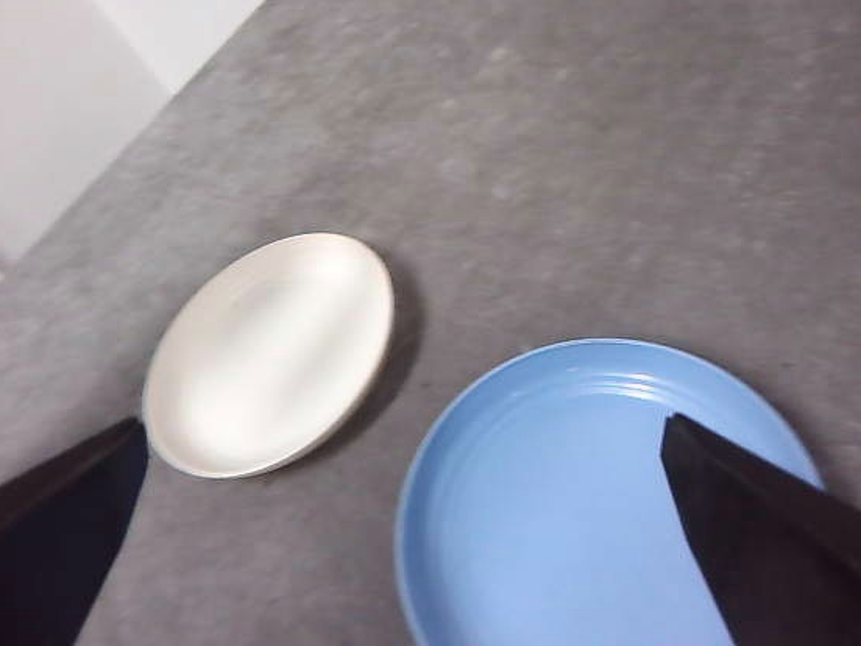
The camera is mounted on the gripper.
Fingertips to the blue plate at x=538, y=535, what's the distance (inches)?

10.4 in

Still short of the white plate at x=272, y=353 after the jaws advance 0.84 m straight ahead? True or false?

False

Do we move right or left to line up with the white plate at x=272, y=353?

Left

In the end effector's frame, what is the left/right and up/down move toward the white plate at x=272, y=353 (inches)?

Left: 3.8 in; down: 6.9 in

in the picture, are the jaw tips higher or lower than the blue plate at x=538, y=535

Higher

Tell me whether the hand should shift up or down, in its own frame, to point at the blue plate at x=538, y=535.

Down

